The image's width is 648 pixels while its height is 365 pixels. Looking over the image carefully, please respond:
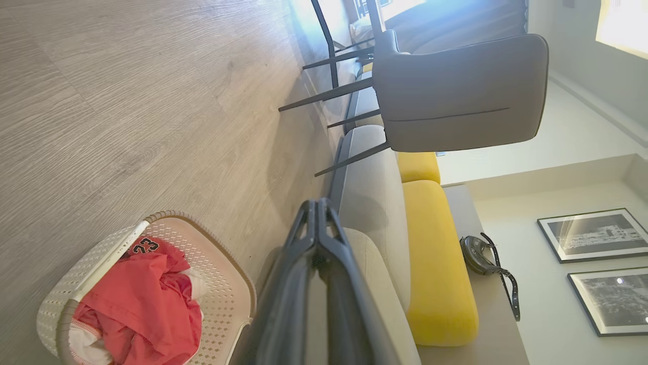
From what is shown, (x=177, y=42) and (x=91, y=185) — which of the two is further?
(x=177, y=42)

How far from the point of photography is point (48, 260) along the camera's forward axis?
1.095 ft

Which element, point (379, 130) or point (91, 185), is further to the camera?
point (379, 130)

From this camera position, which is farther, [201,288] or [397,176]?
[397,176]

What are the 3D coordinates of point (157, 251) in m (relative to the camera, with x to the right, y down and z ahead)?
(-0.295, 0.140, 0.432)

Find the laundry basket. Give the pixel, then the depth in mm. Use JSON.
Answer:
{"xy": [217, 263], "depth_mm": 481}

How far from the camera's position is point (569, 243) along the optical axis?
193.4 centimetres

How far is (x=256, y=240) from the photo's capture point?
0.77 meters

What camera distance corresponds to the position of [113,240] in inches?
12.92

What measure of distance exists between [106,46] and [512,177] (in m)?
2.86

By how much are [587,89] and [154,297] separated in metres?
4.10

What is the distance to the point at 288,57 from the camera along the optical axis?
126.8cm

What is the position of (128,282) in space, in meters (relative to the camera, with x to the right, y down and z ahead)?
(-0.295, 0.167, 0.364)

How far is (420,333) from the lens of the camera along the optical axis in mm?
1368

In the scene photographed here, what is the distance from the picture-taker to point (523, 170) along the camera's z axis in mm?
2231

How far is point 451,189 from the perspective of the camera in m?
2.36

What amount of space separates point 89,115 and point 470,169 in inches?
110.08

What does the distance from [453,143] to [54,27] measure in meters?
1.17
